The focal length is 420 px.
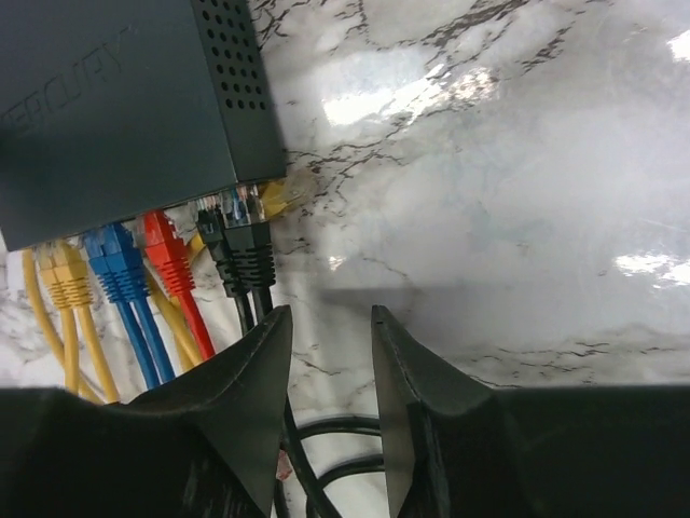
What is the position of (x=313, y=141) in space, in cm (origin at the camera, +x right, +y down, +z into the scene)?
(-1.2, -4.0, 14.3)

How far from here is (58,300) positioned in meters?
0.208

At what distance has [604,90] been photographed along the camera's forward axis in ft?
0.331

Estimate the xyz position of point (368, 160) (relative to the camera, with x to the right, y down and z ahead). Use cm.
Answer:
(0.6, -3.2, 13.5)

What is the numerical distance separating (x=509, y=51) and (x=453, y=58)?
1.4cm

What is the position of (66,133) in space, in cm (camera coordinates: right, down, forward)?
(-10.7, -4.9, 15.9)

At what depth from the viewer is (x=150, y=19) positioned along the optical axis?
126 mm

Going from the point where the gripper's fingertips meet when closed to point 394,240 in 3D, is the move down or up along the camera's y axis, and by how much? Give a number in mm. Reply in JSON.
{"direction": "up", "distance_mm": 27}

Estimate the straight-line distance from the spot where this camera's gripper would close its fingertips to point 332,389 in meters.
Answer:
0.041

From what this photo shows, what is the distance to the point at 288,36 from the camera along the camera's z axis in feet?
0.442

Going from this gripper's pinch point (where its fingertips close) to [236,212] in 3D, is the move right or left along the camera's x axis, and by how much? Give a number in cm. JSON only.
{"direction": "left", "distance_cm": 3.1}

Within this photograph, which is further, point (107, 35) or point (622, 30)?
point (107, 35)

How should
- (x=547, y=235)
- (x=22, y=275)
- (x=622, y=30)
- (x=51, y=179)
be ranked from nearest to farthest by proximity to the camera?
(x=622, y=30)
(x=547, y=235)
(x=51, y=179)
(x=22, y=275)

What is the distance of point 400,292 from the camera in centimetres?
14.5

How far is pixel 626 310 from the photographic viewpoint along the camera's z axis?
114 millimetres

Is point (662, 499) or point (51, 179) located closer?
point (662, 499)

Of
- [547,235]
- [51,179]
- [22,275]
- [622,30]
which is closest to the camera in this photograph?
[622,30]

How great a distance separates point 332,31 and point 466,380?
10.7cm

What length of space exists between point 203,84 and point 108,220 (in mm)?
73

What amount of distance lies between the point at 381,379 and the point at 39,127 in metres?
0.164

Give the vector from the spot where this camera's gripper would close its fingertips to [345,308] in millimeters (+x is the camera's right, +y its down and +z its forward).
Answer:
(5, -2, 9)

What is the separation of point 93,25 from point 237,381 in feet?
0.426

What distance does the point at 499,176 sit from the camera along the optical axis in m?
0.118

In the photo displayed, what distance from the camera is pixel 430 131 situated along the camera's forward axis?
0.404 ft

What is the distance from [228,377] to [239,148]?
0.074 metres

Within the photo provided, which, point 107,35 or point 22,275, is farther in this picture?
point 22,275

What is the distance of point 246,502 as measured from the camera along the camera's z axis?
0.268 feet
